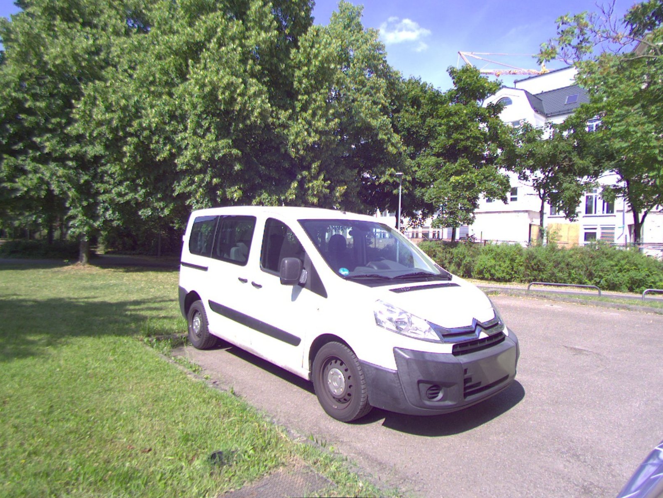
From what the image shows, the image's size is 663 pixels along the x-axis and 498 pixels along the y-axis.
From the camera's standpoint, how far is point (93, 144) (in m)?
15.1

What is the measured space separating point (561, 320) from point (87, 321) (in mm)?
8514

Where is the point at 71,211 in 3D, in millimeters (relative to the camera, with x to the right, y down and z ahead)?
(-9488, -1334, 15102)

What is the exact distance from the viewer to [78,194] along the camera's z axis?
15069 millimetres

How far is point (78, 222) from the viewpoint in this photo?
1514 cm

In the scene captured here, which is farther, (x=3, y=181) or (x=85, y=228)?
(x=3, y=181)

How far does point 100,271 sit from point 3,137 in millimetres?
7360

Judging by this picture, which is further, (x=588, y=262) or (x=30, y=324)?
(x=588, y=262)

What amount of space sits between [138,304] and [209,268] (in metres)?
3.75

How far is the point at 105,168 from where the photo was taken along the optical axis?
14711 millimetres

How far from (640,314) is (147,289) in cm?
1192

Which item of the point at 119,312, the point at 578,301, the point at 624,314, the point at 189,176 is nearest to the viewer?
the point at 119,312

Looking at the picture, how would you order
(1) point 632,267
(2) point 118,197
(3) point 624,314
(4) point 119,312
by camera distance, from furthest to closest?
(1) point 632,267 → (2) point 118,197 → (3) point 624,314 → (4) point 119,312

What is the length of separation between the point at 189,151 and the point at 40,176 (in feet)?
26.0

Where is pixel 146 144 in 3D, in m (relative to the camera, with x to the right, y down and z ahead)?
(-5.53, -3.00, 12.38)

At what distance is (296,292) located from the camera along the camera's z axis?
3.97 m

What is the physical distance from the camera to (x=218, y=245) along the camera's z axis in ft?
17.9

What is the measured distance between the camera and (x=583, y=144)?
18.0m

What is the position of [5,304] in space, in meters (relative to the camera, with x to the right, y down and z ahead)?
(-5.30, 0.87, 6.78)

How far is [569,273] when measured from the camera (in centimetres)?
1600

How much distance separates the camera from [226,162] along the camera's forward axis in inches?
471

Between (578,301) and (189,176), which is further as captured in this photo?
(189,176)

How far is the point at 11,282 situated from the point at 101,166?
4778 millimetres
